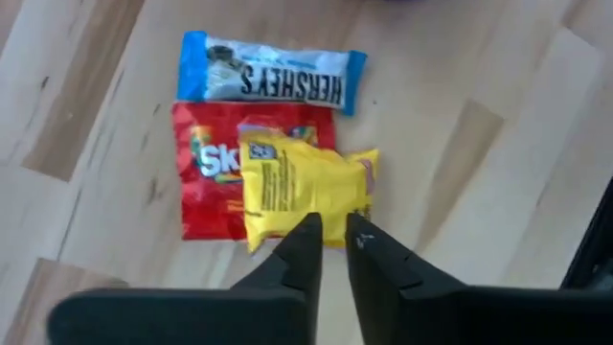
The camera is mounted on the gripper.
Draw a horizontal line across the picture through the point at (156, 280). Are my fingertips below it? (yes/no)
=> no
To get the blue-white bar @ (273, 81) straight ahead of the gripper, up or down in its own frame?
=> up
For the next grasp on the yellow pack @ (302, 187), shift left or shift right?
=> left
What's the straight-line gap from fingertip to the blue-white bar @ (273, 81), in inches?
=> 3.2 in
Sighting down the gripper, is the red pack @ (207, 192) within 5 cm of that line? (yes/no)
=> no
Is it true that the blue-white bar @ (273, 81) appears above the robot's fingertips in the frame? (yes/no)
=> yes
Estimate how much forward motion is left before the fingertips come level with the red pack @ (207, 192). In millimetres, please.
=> 45 mm
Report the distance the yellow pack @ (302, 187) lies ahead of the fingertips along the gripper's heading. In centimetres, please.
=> 3.8 cm
